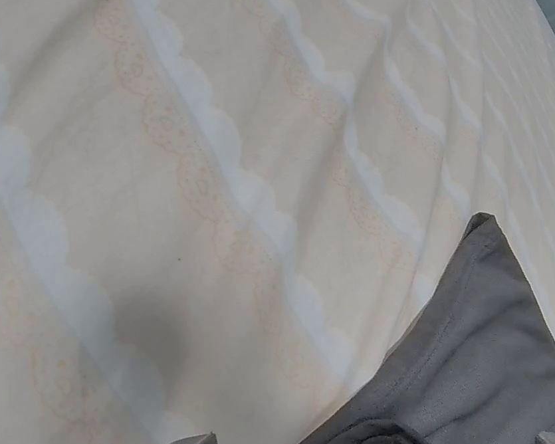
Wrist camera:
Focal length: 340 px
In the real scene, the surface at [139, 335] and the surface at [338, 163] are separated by 121 mm, point to point.
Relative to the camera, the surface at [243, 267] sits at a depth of 135 mm.
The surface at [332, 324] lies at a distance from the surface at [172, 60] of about 135 mm.
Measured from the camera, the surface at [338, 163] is 178 mm away.
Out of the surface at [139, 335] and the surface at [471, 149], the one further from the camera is the surface at [471, 149].
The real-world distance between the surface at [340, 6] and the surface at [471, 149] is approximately 150 mm.
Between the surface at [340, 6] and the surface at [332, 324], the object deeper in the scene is the surface at [340, 6].
